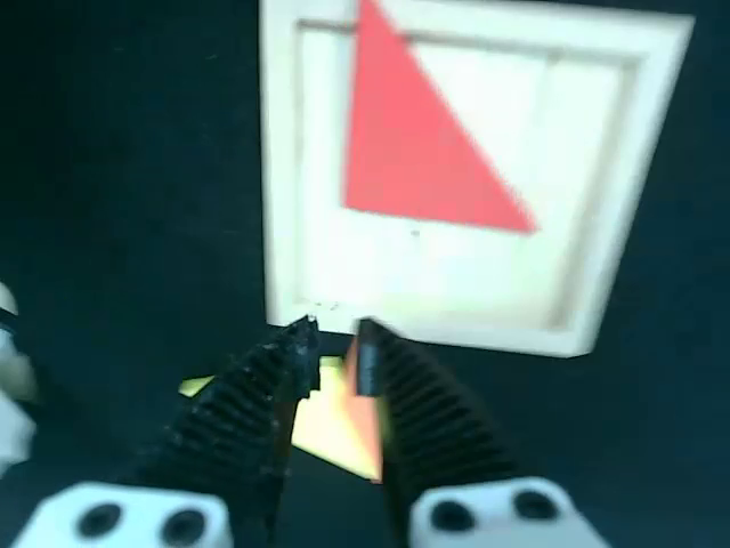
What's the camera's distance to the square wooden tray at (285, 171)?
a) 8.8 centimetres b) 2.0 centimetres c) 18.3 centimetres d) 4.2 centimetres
c)
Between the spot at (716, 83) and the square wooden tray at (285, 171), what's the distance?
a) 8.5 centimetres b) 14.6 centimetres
b)
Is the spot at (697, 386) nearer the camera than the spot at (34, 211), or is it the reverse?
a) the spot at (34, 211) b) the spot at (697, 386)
a)
